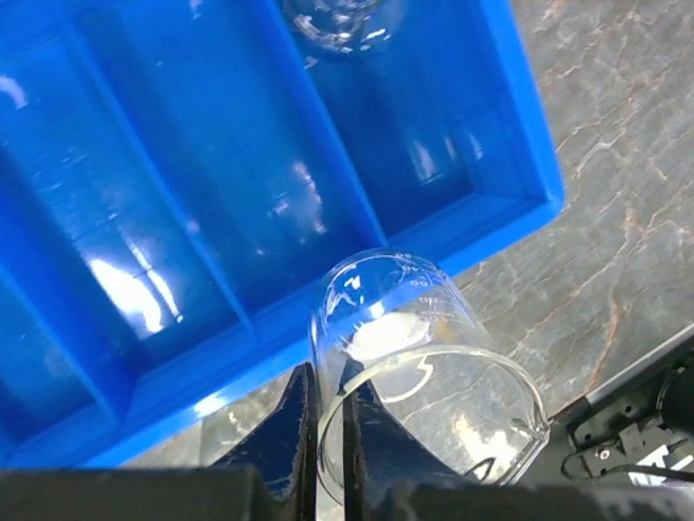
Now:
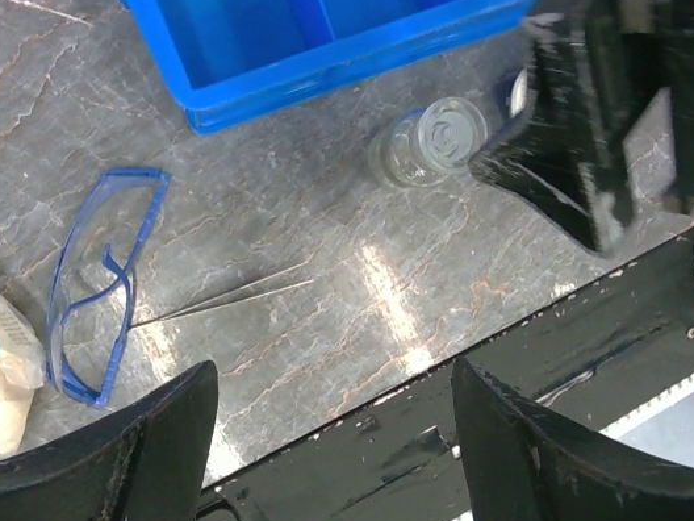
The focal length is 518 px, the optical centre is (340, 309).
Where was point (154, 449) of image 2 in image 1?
on the gripper
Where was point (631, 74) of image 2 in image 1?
moved
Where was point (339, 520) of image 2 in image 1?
out of view
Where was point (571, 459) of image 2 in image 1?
on the gripper
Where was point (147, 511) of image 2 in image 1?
on the gripper
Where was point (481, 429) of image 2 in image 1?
on the gripper
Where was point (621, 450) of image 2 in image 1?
on the gripper
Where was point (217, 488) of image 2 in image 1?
out of view
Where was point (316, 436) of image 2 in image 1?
out of view
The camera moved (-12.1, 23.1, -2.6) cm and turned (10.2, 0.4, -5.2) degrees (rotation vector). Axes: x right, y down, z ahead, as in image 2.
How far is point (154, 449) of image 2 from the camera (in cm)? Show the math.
Match in image 1: it moves with the camera, so can't triangulate
Estimated depth ≈ 9.8 cm
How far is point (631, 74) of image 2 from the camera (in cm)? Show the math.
Match in image 1: it moved, so can't triangulate
Estimated depth ≈ 13.5 cm
